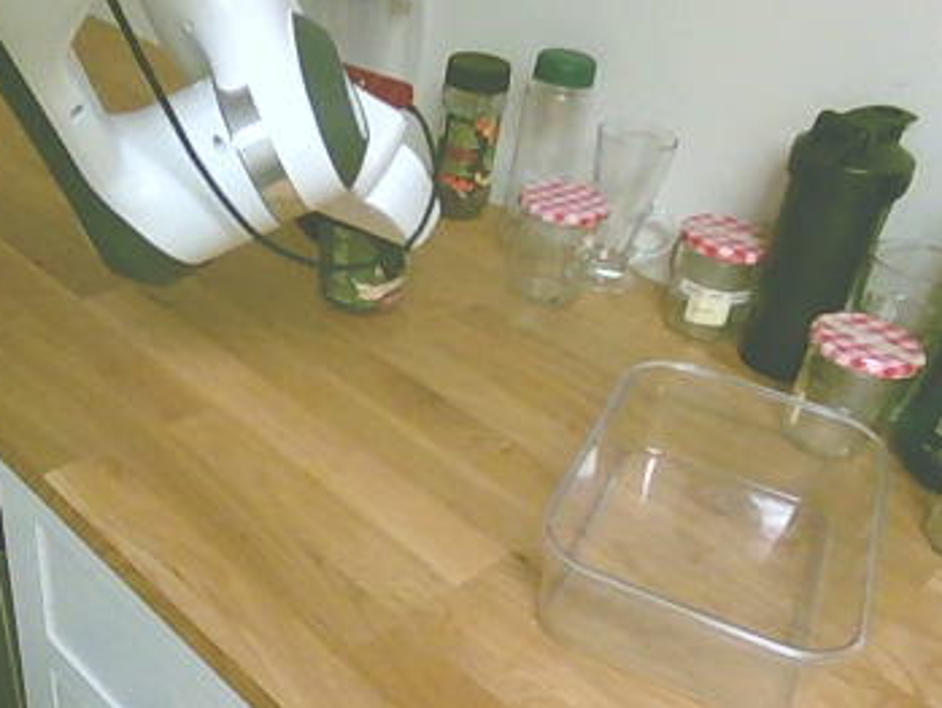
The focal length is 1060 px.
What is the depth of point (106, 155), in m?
0.612
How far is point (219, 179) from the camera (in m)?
0.595
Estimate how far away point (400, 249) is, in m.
0.861
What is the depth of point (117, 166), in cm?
61.1
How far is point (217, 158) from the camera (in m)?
0.591
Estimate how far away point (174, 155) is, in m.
0.598
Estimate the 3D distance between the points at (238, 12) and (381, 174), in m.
0.153
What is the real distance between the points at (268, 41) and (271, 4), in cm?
2.1
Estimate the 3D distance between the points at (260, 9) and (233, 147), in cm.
8.6
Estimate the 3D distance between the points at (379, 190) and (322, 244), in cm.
19.2
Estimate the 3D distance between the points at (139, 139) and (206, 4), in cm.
8.2
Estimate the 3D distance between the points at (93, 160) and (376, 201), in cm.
19.8
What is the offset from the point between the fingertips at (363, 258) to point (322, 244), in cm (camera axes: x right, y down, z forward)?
-3.5, -1.1, -0.2
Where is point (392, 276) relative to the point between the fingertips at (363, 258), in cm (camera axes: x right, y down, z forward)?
2.4, 2.2, -3.1
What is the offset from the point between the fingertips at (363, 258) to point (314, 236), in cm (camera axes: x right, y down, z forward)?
-4.1, -1.6, -1.4
